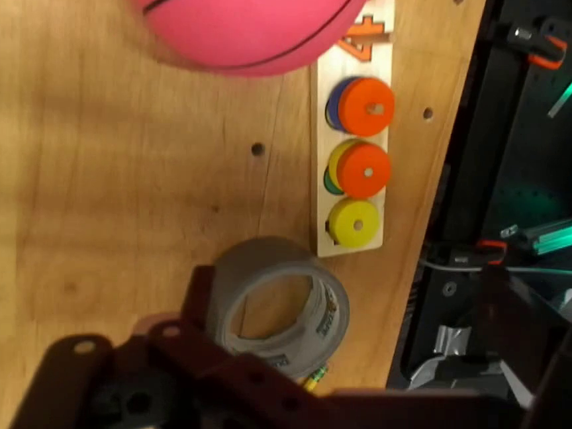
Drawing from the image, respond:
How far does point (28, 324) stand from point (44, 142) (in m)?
0.118

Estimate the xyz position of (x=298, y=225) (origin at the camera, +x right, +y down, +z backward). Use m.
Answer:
(0.008, 0.008, -0.352)

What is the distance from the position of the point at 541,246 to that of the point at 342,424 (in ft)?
1.967

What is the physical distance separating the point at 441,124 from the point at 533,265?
0.333 meters

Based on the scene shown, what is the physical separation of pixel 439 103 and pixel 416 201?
75 millimetres

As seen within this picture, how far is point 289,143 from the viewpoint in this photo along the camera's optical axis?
33.1 centimetres

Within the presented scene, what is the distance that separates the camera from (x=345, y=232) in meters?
0.342

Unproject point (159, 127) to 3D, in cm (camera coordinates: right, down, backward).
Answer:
(-7.8, -5.4, -29.5)

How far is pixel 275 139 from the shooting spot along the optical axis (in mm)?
326

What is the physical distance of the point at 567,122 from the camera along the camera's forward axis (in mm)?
574

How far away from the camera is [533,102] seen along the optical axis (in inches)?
21.75

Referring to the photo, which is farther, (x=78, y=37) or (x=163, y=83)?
(x=163, y=83)

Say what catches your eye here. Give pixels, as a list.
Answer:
- ring-stacking board [320,167]

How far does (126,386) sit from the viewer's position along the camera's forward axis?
10.8 centimetres

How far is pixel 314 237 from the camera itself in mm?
350

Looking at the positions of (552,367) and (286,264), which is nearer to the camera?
(552,367)

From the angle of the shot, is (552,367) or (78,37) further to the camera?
(78,37)

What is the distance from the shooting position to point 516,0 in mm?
520
